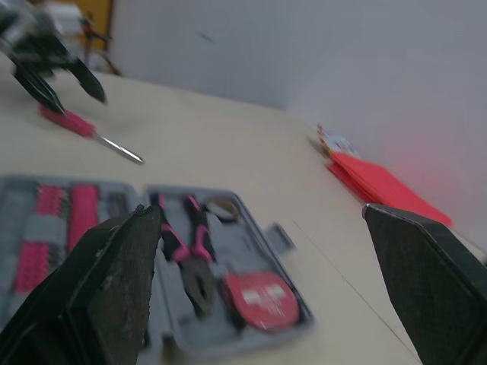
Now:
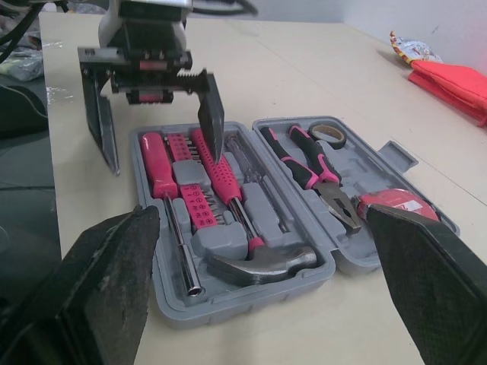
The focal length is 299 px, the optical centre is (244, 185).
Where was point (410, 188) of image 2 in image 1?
[282, 271]
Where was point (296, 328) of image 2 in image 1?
out of view
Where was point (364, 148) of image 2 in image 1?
[252, 227]
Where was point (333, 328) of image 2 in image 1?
out of view
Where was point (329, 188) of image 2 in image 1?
[196, 264]
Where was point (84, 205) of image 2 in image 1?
out of view
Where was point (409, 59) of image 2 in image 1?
[330, 151]
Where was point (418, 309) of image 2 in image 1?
on the gripper
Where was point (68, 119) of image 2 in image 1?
out of view
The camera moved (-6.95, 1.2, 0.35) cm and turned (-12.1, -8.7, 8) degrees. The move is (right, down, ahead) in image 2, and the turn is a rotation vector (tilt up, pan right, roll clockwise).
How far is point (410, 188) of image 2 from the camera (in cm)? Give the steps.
Match in image 1: (282, 271)
Lens distortion: small
Without the rotation = (282, 271) rotated by (12.1, 8.7, -8) degrees = (335, 198)
Shift in x = 335 - 410 = -75 px
Pixels from centre = 335 - 244 = 91 px
Depth = (focal length * move right - pixels from centre * move ahead) / shift = (299 * (-6.95) - 91 * 0.35) / (-75) = (-2078.05 - 31.85) / (-75) = -2109.9 / (-75) = 28.1 cm
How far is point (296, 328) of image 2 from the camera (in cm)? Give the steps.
Match in image 1: out of view, so can't triangulate
Estimated depth ~ 18.4 cm
